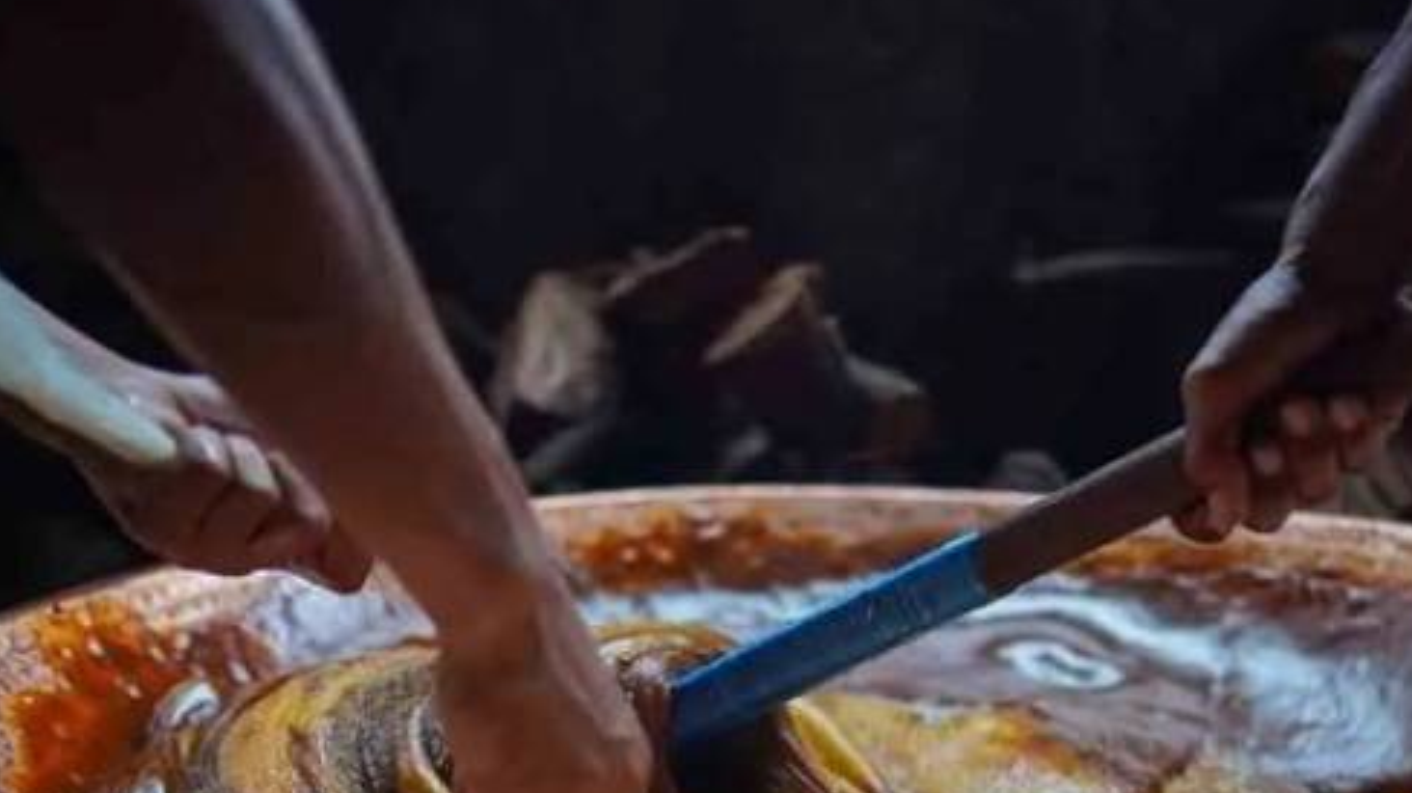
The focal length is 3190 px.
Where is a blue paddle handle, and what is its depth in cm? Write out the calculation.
Location: (828, 641)
Edge pixels: (672, 722), (976, 565)
Apparent size = sqrt((976 - 672)**2 + (722 - 565)**2) = 342 px
Real size ~ 16.0 cm
Distance from the camera = focal length * real size / apparent size = 3190 * 16.0 / 342 = 149.2 cm
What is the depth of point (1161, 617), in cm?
184.2
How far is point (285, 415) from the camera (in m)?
1.114
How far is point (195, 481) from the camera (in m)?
1.394
